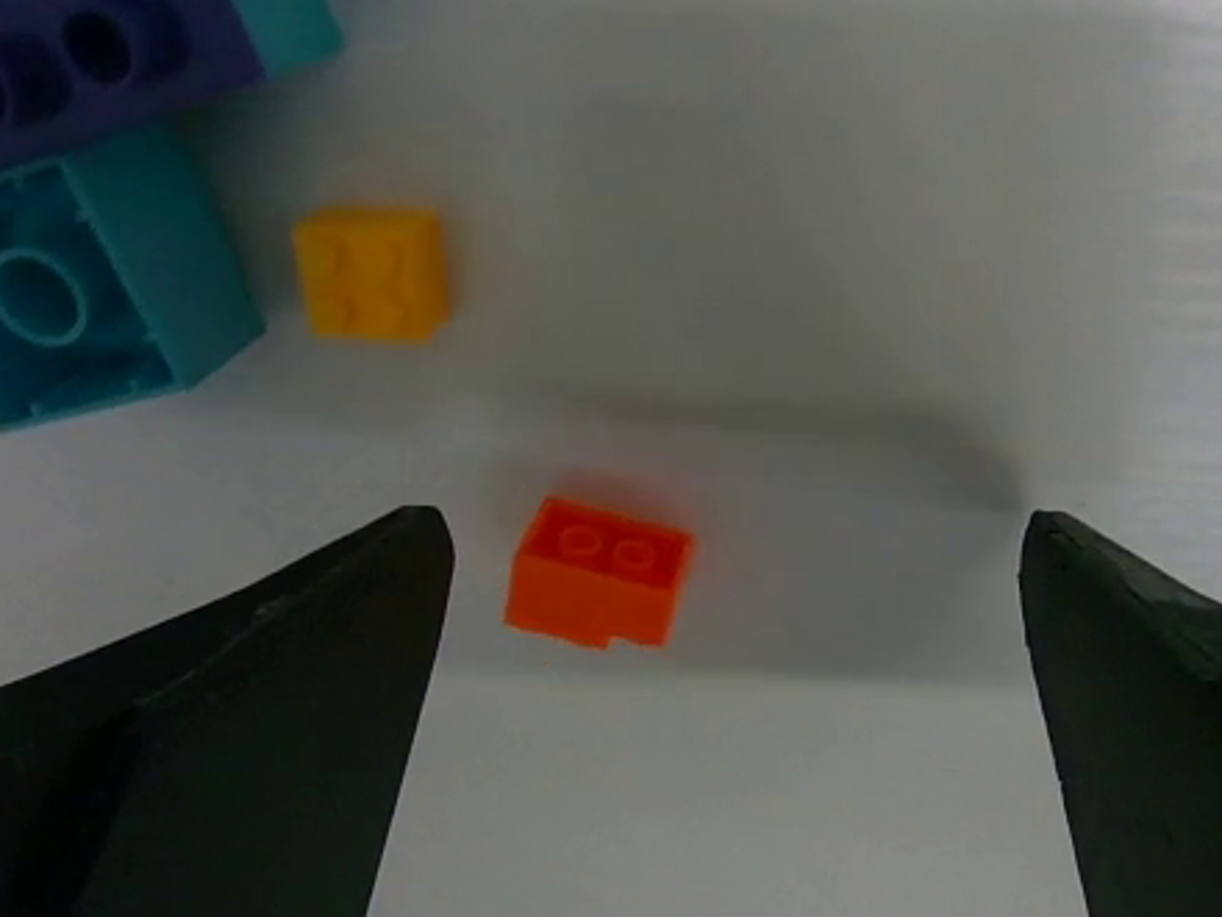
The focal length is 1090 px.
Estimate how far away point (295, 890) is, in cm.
10.4
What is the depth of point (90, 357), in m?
0.153
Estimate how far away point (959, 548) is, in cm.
16.4
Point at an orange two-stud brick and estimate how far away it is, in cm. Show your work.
Position in the image: (592, 573)
Endpoints: (518, 557), (676, 600)
Size in the image = √((676 - 518)² + (600 - 557)²) = 164 px
Physical size ≈ 2.4 cm
Distance = focal length × physical size / size in the image = 1090 × 2.4 / 164 = 16.0 cm
